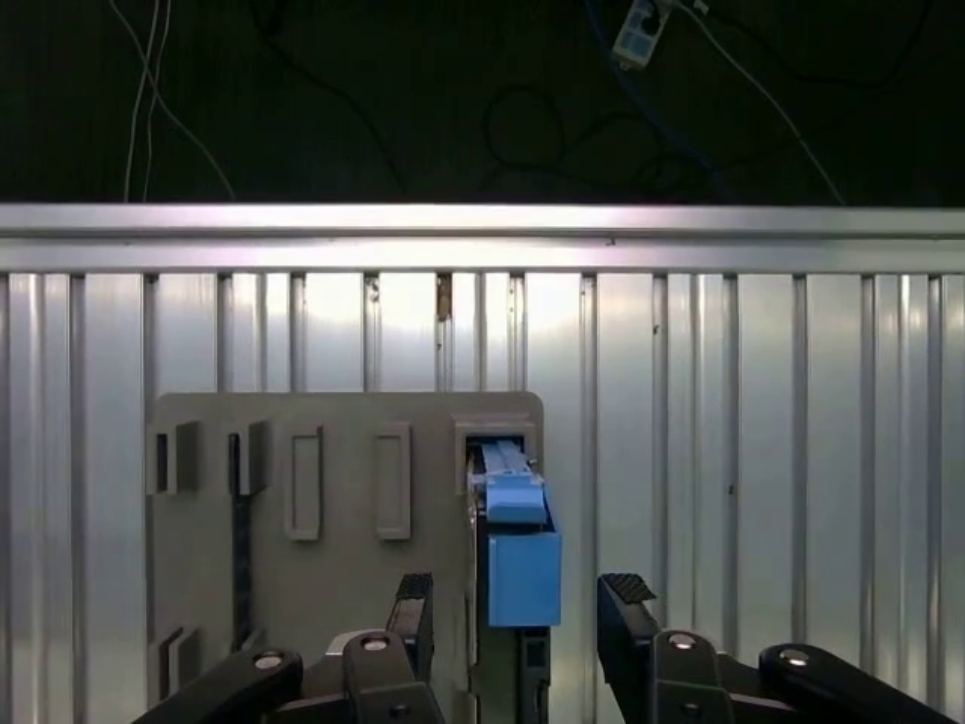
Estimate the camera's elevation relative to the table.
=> 32.9 centimetres.
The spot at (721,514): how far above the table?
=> 0.0 centimetres.
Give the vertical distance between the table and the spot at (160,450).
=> 2.9 centimetres.
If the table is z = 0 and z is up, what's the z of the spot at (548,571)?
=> 15.9 centimetres.
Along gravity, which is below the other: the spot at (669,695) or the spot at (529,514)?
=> The spot at (529,514).
